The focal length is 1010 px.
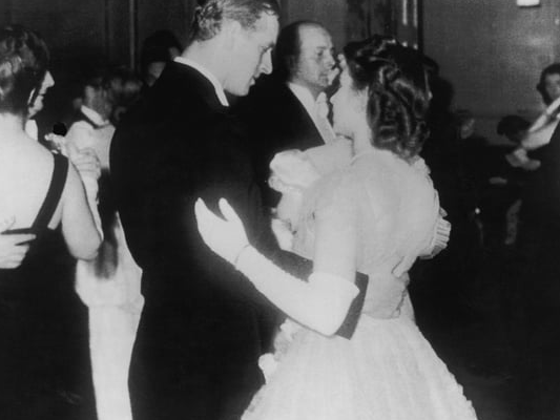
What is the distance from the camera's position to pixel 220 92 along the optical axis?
86.8 inches

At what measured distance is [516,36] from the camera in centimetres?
806

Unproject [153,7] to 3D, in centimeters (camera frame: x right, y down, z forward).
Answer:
(-65, -104, 524)

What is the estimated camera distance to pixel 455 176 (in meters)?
3.86

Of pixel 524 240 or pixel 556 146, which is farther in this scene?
pixel 524 240

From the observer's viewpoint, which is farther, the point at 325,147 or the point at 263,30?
the point at 325,147

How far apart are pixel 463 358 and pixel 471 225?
2.21 ft

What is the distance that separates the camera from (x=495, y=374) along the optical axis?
477 cm

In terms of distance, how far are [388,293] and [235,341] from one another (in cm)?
38

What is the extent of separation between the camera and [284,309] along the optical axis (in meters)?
1.86

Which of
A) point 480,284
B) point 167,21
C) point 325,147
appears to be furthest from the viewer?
point 480,284

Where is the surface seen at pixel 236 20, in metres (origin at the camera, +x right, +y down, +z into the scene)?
(-0.09, -0.41, 2.22)

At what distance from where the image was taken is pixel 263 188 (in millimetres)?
3204

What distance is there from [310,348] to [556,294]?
60.3 inches

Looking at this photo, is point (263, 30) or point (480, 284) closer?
point (263, 30)

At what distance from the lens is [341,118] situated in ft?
6.79

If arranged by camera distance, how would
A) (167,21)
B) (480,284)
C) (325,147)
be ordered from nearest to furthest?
(325,147)
(167,21)
(480,284)

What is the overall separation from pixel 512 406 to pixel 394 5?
12.6 feet

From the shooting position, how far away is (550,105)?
677cm

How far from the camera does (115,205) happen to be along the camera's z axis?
235 cm

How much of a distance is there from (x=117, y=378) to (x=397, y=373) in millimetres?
1676

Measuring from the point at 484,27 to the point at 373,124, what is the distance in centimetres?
635

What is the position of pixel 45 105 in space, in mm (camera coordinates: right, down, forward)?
(-1137, -508, 4988)
